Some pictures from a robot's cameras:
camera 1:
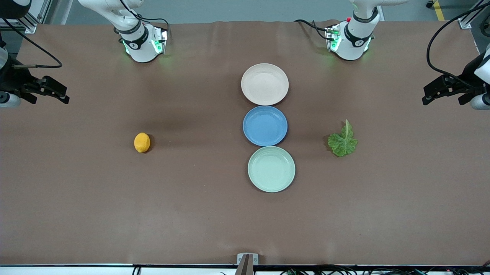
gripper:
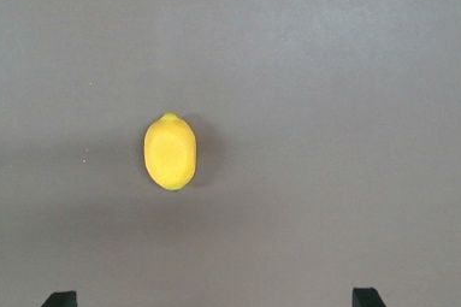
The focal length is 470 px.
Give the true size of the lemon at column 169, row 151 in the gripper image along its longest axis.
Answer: 92 millimeters
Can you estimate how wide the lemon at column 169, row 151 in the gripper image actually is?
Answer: 60 millimeters
